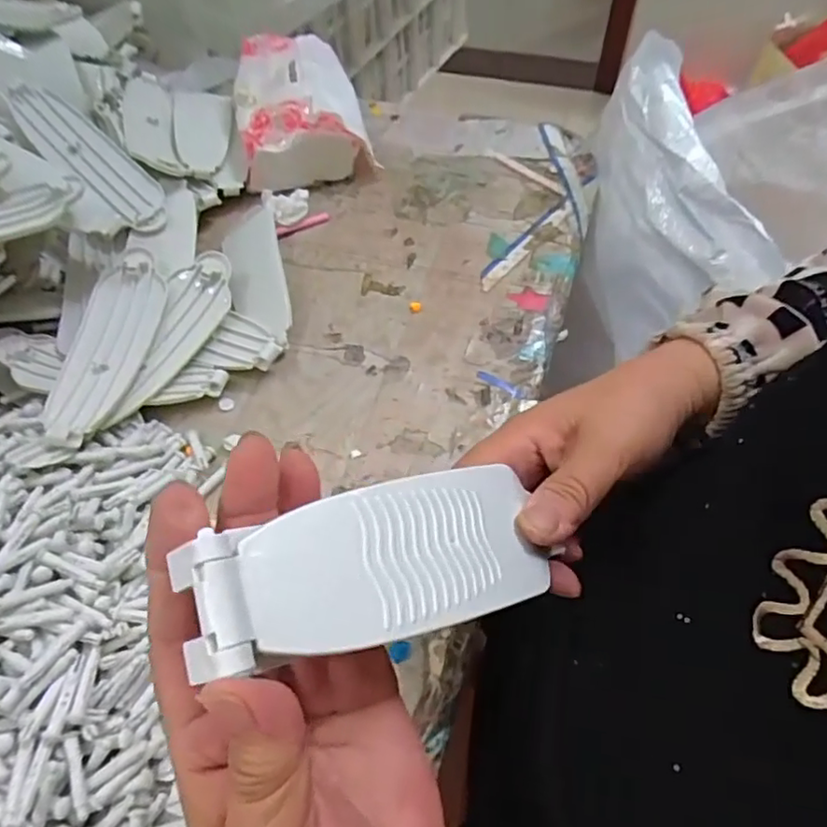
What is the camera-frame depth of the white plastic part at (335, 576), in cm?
19.2
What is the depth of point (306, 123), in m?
0.50
